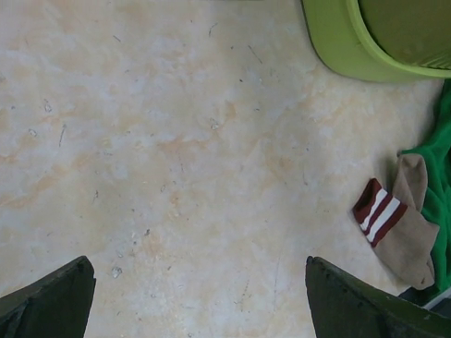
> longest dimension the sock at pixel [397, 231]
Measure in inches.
4.4 inches.
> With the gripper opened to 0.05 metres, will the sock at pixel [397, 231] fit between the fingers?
No.
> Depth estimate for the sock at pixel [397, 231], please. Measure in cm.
44.8 centimetres.
